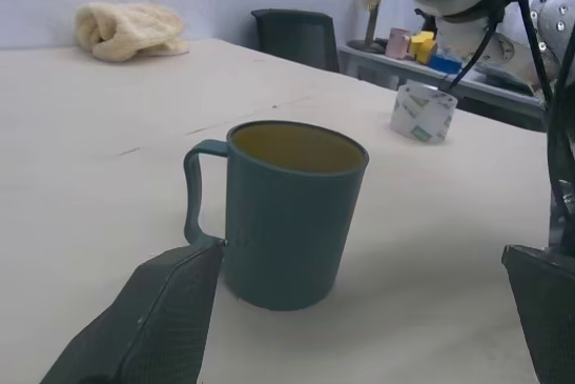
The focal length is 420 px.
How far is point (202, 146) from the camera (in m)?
0.248
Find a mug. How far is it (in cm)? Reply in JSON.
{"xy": [295, 175], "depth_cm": 21.0}
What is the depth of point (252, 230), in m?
0.230
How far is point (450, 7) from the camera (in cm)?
27.3
